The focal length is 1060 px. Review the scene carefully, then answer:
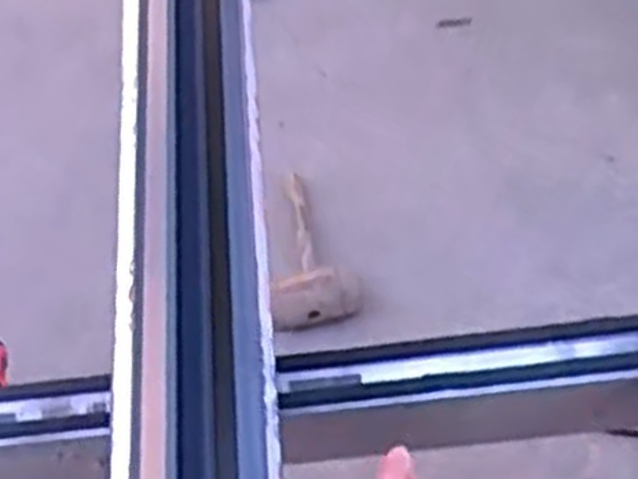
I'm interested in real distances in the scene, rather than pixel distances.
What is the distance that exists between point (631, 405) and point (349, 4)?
5.226 feet

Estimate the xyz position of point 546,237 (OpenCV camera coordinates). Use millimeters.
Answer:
(371, -3, 1737)

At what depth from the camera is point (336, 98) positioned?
2000 mm

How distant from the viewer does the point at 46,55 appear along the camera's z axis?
2131 mm

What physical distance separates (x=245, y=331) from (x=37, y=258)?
142.7 centimetres

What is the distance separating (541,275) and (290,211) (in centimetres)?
42.5

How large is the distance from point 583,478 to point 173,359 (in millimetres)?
1049

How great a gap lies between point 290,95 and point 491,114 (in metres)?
0.375

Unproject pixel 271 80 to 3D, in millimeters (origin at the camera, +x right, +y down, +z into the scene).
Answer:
(-90, -301, 2025)

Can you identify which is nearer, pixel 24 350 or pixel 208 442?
pixel 208 442

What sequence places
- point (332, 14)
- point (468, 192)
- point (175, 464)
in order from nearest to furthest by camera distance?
1. point (175, 464)
2. point (468, 192)
3. point (332, 14)

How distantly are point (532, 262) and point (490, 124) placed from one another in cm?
33.6

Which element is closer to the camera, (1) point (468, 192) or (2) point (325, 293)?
(2) point (325, 293)

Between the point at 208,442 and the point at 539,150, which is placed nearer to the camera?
the point at 208,442

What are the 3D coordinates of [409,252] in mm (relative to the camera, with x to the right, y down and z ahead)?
(147, 21, 1732)

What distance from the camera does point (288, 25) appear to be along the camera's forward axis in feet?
7.043

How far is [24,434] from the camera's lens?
0.711m

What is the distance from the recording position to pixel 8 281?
1889 millimetres

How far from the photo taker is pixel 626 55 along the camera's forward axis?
6.582 feet

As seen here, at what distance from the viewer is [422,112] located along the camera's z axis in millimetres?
1966

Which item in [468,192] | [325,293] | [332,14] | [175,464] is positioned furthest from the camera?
[332,14]

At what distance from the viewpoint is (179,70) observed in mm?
705

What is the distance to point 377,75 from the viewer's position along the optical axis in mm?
2049
